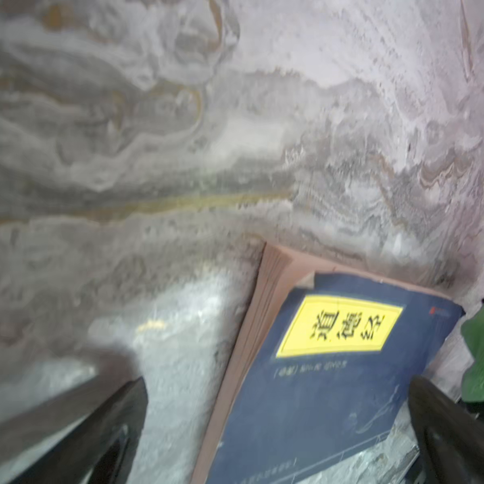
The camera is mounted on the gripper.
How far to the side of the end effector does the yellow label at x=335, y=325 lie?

3.1 cm to the right

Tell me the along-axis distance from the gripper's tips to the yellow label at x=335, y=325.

Approx. 4.7 cm

